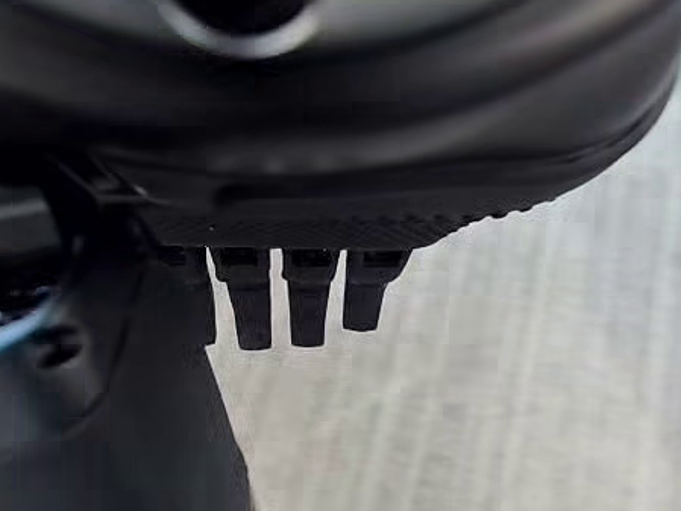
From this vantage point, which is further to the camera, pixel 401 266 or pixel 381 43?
pixel 401 266

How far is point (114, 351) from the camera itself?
52 mm

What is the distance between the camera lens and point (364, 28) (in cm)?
4.9

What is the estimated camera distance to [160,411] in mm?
58

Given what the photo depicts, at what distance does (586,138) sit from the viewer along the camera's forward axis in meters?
0.06

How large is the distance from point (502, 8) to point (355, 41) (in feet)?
0.05

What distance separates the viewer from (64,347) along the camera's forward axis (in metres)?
0.05

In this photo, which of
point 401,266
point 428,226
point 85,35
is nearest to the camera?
point 85,35

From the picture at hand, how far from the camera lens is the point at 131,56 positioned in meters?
0.05

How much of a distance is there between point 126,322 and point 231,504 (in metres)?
0.04

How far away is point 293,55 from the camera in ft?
0.16

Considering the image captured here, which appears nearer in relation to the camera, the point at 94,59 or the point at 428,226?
the point at 94,59

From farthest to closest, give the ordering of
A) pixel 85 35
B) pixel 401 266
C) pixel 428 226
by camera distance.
pixel 401 266, pixel 428 226, pixel 85 35

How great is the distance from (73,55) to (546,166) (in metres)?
0.06

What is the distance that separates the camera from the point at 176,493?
0.06 m

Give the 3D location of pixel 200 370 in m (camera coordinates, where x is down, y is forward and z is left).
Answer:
(0.018, 0.067, 0.021)

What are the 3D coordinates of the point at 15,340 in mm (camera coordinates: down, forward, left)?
(9, 44, 33)

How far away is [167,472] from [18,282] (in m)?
0.03

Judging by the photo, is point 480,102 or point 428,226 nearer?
point 480,102

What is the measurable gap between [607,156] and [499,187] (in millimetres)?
15

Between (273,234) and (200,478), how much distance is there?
0.04m

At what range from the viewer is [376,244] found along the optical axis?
8.3 centimetres

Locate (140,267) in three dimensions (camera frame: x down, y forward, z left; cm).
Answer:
(0.2, 5.8, 2.6)
